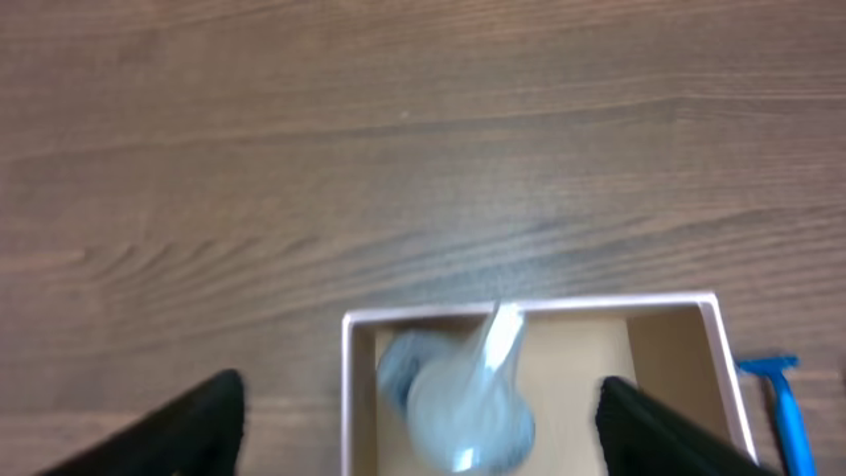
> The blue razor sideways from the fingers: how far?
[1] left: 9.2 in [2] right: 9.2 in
2
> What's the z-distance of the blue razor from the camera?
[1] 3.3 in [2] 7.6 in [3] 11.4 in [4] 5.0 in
3
